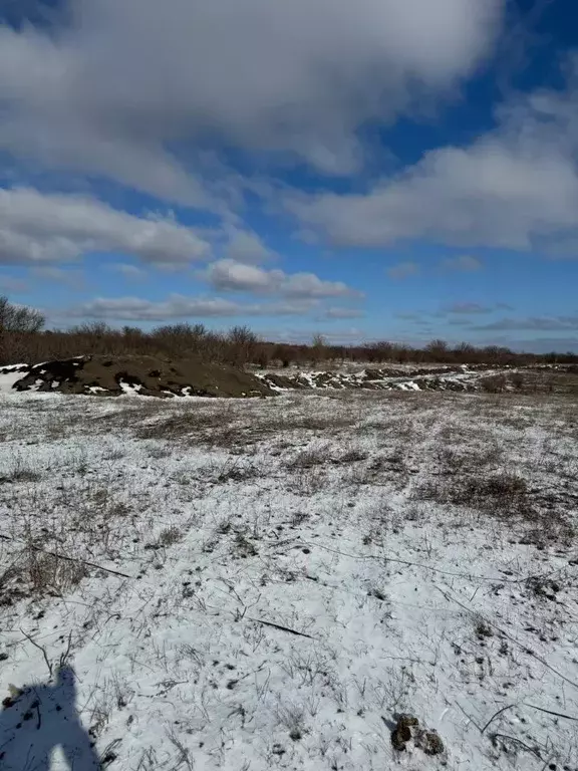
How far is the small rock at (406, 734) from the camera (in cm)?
294.9
